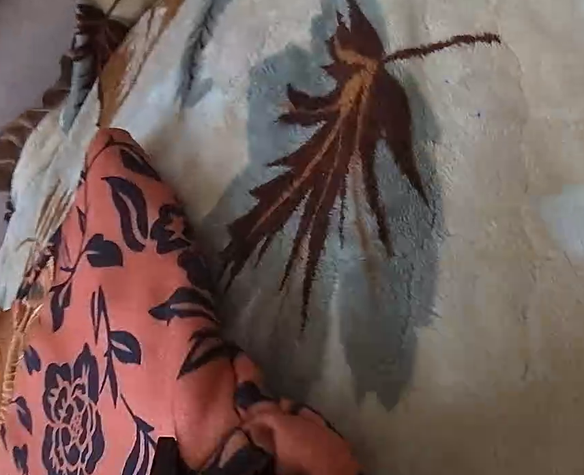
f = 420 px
Point (287, 351) and point (134, 61): which of them is farther from the lens? -> Point (134, 61).
Could you work out the distance between point (511, 110) and point (134, 61)? Measure in cm. -> 30.3 centimeters.
Does point (42, 276) lie beyond 20 centimeters of the camera? (yes/no) -> Yes.
please estimate depth for point (358, 240)
Measure in cm. -> 11.6 centimeters.
Quick check: how far is point (500, 355) from point (358, 240)? Measure in cm. -> 5.0 centimeters.
Give the depth of point (500, 355) relative to the camera. Measure in cm. -> 8.1 centimeters.
distance camera point (63, 258)
Measure in cm. -> 19.6 centimeters.
Give me the direct distance from point (63, 258) to point (42, 276). Measure in cm. -> 6.2 centimeters.
